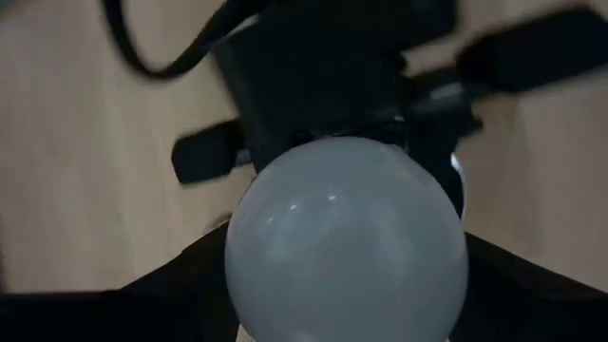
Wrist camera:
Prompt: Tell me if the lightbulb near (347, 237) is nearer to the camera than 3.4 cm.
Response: no

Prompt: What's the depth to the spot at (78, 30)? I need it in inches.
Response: Roughly 10.3 in from the viewpoint.

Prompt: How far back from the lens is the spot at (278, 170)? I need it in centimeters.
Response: I'd estimate 7.6 cm.

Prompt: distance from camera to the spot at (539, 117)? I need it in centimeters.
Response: Close to 18.3 cm.

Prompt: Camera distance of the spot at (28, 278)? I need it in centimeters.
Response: Maybe 29.5 cm.

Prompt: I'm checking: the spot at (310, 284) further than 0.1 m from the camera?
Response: no

